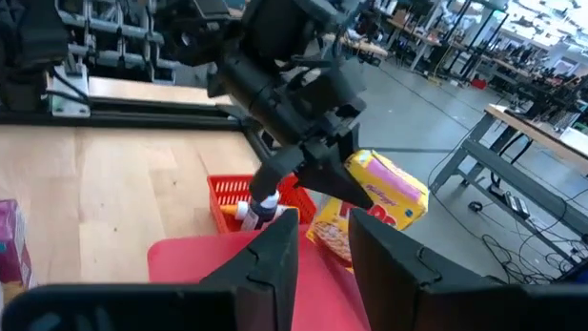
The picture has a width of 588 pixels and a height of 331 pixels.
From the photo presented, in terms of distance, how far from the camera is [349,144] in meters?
0.322

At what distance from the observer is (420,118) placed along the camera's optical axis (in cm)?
400.0

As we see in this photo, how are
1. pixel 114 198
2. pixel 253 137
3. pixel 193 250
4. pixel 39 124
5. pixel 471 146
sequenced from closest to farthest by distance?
pixel 193 250 < pixel 114 198 < pixel 39 124 < pixel 253 137 < pixel 471 146

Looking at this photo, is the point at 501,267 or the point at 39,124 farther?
the point at 501,267

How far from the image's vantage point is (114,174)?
449 mm

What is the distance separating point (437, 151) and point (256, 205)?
3.320 meters

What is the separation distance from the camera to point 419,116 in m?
4.022

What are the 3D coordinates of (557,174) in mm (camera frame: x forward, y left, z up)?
(3468, -2956, -97)

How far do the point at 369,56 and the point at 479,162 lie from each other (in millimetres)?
1407

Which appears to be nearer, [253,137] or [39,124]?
[39,124]

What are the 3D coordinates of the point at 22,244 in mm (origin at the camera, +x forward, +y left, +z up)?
(236, 211, -61)

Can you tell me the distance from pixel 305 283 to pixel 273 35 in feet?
1.015

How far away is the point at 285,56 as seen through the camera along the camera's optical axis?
0.944 feet

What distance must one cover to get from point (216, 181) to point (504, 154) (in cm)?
283.4

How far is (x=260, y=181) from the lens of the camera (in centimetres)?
26.0

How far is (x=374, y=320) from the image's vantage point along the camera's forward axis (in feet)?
0.270

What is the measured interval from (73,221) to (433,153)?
331.9 cm

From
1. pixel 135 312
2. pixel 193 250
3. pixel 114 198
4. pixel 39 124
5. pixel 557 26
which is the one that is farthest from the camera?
pixel 557 26

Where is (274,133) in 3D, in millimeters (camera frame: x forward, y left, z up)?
(309, 19, 32)

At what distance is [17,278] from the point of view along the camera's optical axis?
0.232 m

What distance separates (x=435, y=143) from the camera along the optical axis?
345.0 cm

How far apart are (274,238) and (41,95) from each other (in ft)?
1.807

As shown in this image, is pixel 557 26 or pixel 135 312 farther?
pixel 557 26
